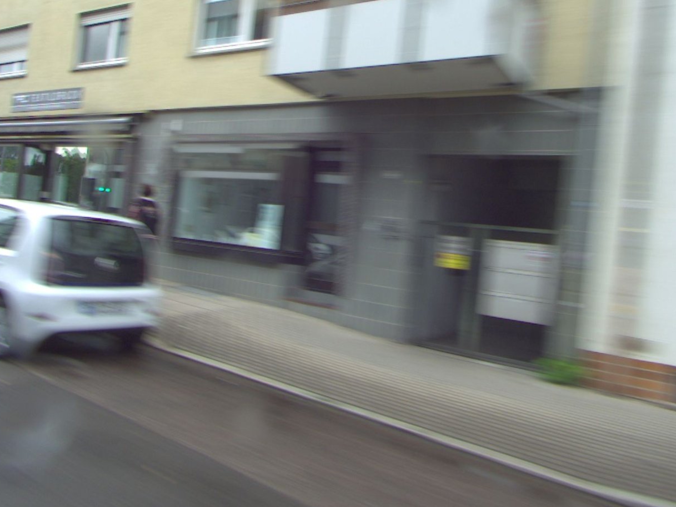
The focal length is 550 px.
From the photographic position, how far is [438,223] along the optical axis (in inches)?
320

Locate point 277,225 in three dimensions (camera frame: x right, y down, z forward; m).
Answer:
(-1.01, -0.46, 9.26)

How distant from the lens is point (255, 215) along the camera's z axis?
12.8 metres

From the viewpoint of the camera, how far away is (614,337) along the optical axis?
6454mm

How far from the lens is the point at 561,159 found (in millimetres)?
7006

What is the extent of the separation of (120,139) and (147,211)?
247 centimetres

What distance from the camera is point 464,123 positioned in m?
7.70

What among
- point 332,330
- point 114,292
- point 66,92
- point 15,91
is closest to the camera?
point 114,292

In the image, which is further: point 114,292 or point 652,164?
point 652,164

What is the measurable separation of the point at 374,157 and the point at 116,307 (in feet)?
14.4

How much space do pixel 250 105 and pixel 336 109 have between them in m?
1.84

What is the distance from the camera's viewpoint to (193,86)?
420 inches

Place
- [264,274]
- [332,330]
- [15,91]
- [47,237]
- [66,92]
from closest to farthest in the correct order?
[47,237] < [332,330] < [264,274] < [66,92] < [15,91]

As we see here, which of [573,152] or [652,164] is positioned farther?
[573,152]

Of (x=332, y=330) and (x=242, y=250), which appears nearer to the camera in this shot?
(x=332, y=330)

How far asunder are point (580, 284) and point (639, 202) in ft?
3.79

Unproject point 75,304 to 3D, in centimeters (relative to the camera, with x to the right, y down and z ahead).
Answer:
(-254, 47, 542)

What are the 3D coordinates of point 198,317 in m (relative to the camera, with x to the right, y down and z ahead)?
(-2.01, 0.89, 8.00)

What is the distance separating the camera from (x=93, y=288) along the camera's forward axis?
5.51 m

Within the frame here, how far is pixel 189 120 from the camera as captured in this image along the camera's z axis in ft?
35.3

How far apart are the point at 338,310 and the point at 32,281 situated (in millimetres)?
4506

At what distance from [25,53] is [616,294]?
14.8 metres

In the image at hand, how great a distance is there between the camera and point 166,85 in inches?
436
